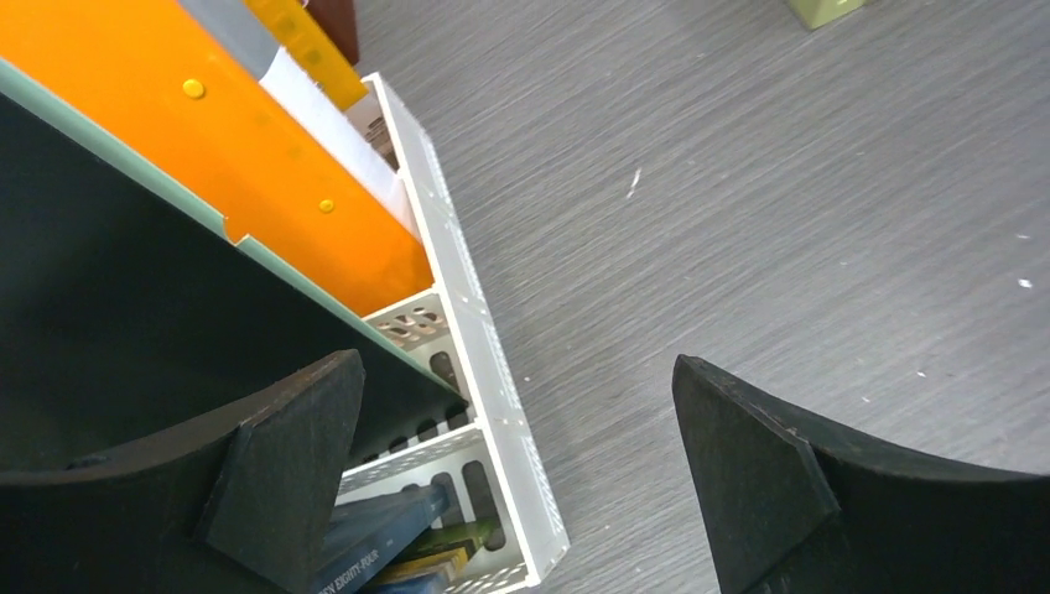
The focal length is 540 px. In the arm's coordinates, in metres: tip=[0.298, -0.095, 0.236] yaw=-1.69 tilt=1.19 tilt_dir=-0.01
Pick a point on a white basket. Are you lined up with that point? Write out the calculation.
White basket: pixel (427, 331)
Spot straight below the gripper: (601, 422)
Gap right in the picture ~ -0.114 m
Gap up in the picture ~ 0.063 m
Picture right, in the arm's axes = (cos(yaw), sin(yaw)) = (cos(-1.69), sin(-1.69)) = (-0.119, -0.993)
Picture up, in the arm's axes = (-sin(yaw), cos(yaw)) = (0.993, -0.119)
Move = gap right * picture right + gap up * picture up = -0.114 * (-0.119, -0.993) + 0.063 * (0.993, -0.119) = (0.076, 0.106) m
Goal = tip + move = (0.298, -0.095) + (0.076, 0.106) = (0.374, 0.011) m
Length of the move = sqrt(0.076**2 + 0.106**2) = 0.130 m
Lined up (within 0.02 m)? 0.130 >= 0.02, so no
